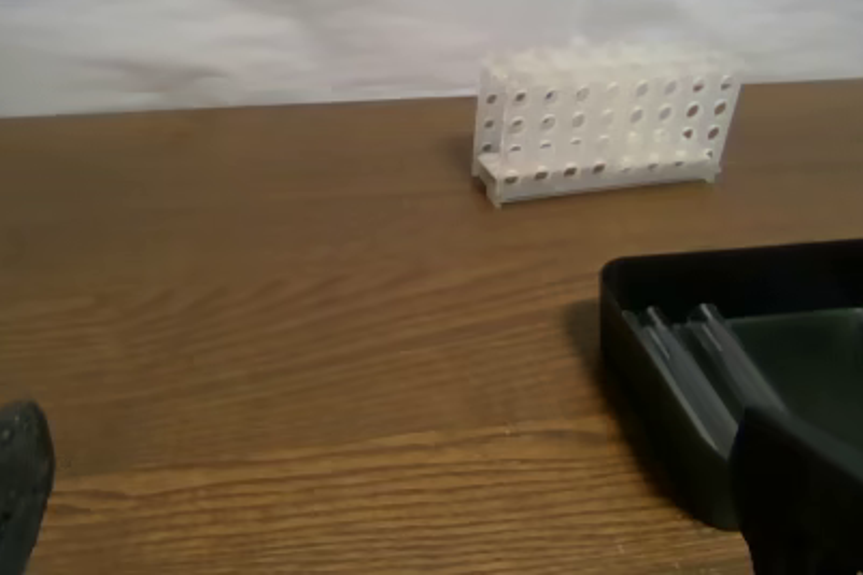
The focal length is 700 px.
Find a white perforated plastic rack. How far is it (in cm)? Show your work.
Location: (603, 119)
Edge pixels: (476, 132), (735, 103)
Apparent size = sqrt((735 - 476)**2 + (132 - 103)**2) = 261 px
Real size ~ 18.2 cm
Distance = focal length * real size / apparent size = 700 * 18.2 / 261 = 48.8 cm
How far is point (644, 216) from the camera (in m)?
0.474
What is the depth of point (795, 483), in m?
0.081
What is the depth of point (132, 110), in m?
0.601
